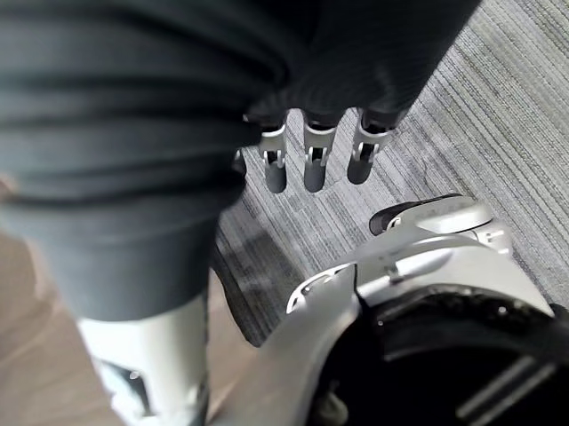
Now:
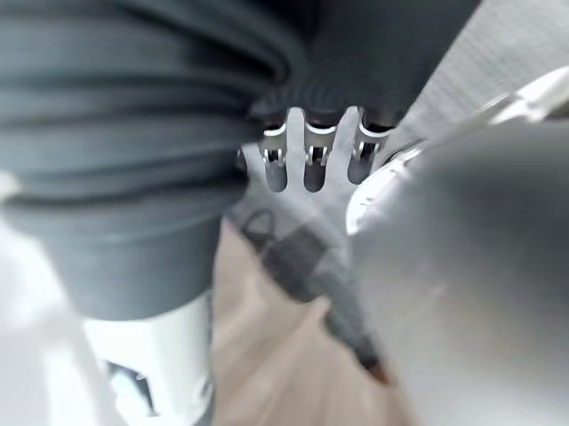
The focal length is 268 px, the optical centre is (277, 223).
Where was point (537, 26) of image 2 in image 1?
[541, 108]
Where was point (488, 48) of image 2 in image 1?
[485, 126]
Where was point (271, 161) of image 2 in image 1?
on the gripper
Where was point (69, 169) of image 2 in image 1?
on the gripper
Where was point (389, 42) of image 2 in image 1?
on the gripper
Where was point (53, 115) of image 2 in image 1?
on the gripper
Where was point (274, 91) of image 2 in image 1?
on the gripper
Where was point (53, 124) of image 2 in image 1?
on the gripper
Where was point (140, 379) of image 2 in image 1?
on the gripper
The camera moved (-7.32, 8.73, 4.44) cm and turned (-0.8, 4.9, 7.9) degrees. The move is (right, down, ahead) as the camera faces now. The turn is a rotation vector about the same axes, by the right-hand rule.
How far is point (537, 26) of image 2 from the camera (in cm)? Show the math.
Match in image 1: (541, 108)
Lens distortion: too large to triangulate
Estimated depth ≈ 48.8 cm
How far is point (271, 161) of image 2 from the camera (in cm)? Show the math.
Match in image 1: it moves with the camera, so can't triangulate
Estimated depth ≈ 15.8 cm
